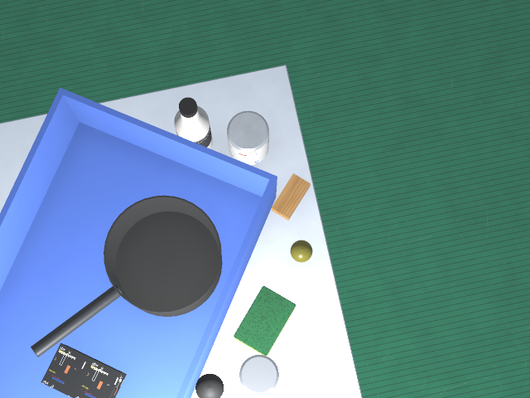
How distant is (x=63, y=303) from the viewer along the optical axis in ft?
6.185

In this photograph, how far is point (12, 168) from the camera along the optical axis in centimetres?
193.8

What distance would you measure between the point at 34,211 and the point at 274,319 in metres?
0.474

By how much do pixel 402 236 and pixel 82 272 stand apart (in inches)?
42.43

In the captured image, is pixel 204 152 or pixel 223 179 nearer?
pixel 204 152

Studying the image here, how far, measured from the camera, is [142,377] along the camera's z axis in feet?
6.100

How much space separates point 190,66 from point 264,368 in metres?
1.262

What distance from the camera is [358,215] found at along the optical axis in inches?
107.83

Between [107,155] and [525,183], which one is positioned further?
[525,183]

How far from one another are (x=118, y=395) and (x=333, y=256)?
0.986 metres

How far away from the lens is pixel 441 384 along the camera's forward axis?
2.652 metres

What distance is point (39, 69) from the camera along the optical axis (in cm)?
281.7

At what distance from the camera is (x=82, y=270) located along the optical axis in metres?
1.897

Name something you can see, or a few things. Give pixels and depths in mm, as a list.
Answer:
- ball (209, 386): 1811 mm
- bottle (193, 123): 1769 mm

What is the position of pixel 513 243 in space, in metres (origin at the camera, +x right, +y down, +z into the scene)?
(0.641, 0.114, 2.726)

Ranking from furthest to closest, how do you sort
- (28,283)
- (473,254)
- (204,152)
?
1. (473,254)
2. (28,283)
3. (204,152)

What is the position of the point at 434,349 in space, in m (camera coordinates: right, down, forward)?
(0.429, 0.380, 2.670)

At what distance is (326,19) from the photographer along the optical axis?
2848 mm
